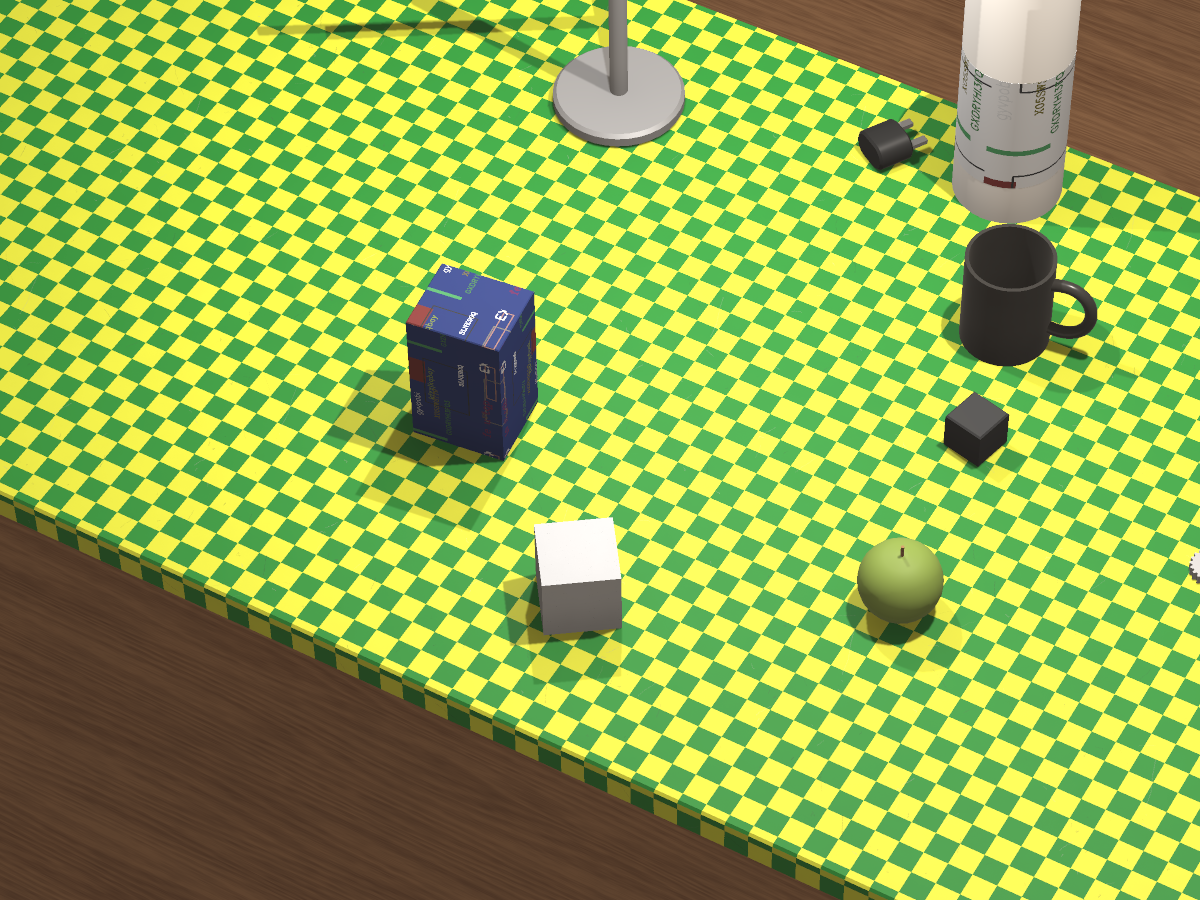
**I'd like to know the distance between pixel column 1134, row 592 and the cube at column 578, row 576. No need to be exact.**
0.4 m.

**I'd like to know the distance between pixel column 1029, row 834 and the box at column 472, row 361. No need to be exact.**
0.5 m.

**I'd like to know the distance between the block at column 976, row 429 and the mug at column 1014, row 296. No need to be exact.**
0.1 m.

**I'd like to know the distance between pixel column 612, row 590 and pixel column 228, row 745. No need to be exact.**
0.9 m.

**I'd like to know the distance between pixel column 637, row 456 and pixel column 493, row 282. No need to be exact.**
0.2 m.

